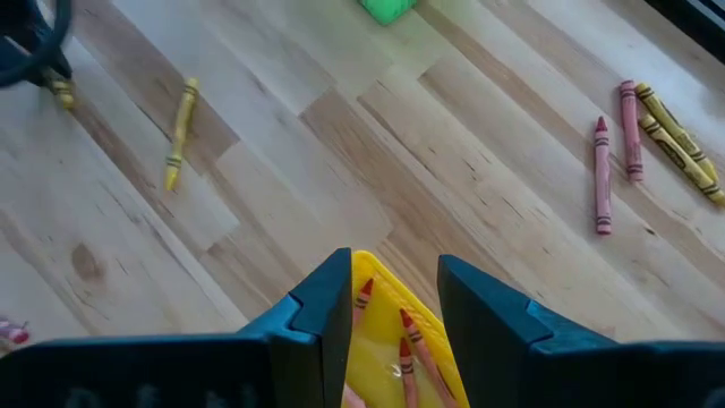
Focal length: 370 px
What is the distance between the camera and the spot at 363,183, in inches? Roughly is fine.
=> 11 in or so.
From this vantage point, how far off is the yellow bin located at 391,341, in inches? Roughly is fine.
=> Estimated at 10 in.
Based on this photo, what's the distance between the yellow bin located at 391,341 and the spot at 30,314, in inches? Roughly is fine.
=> I get 11 in.
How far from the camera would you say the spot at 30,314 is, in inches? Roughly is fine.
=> The depth is 11 in.
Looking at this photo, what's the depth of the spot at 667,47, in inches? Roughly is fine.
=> 12 in from the camera.
